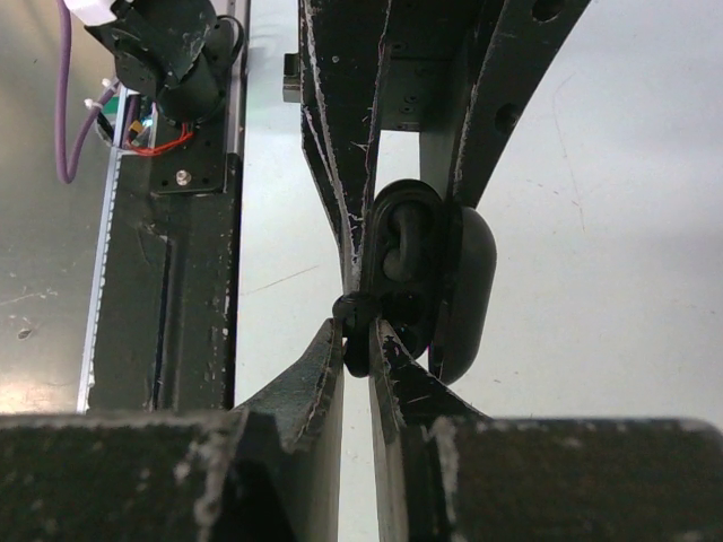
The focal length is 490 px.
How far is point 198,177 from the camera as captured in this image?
45.9cm

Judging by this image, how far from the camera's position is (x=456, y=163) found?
5.90 inches

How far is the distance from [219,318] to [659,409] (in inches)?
14.53

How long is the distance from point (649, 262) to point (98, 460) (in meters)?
0.468

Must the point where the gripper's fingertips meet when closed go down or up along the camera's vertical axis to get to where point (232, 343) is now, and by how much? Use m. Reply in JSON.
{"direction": "down", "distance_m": 0.046}

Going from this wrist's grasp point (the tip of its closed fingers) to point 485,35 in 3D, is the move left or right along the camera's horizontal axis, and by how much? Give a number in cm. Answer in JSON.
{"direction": "right", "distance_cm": 3.3}

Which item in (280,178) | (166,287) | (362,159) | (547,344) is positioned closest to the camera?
(362,159)

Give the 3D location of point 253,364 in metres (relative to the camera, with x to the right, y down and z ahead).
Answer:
(-0.092, 0.080, 0.414)

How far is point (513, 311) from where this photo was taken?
41.3cm

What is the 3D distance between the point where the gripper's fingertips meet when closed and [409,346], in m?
0.023

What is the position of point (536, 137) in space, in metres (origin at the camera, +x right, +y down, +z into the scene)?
(0.165, -0.126, 0.458)

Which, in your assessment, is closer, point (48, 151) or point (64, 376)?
point (64, 376)

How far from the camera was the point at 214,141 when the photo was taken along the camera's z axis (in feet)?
1.539

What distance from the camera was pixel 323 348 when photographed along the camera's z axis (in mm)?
114

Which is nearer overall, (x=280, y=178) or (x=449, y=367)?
(x=449, y=367)

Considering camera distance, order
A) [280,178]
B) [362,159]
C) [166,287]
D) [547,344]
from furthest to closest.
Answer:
1. [280,178]
2. [166,287]
3. [547,344]
4. [362,159]

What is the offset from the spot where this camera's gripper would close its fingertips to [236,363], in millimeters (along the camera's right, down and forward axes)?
(-106, 61, 266)

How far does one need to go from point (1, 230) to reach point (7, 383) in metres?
0.149

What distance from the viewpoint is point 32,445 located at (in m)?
0.032

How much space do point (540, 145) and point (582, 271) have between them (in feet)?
0.414

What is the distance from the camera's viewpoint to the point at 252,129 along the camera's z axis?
0.481 metres

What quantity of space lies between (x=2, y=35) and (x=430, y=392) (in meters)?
0.672

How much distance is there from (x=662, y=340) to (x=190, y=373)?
1.296 feet

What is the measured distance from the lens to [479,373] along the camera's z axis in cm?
40.0

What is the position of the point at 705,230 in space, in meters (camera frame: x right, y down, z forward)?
(0.300, -0.035, 0.422)

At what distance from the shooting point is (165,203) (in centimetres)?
45.9
